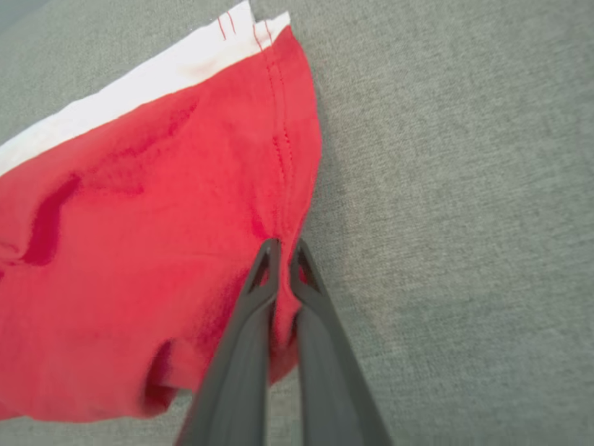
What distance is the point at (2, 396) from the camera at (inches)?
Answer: about 5.2in
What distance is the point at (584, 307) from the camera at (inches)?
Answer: about 4.1in
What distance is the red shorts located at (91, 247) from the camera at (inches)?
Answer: about 5.4in
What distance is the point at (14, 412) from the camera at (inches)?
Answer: about 5.8in
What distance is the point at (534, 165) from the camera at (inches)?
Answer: about 4.5in
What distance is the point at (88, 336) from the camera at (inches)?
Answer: about 4.9in
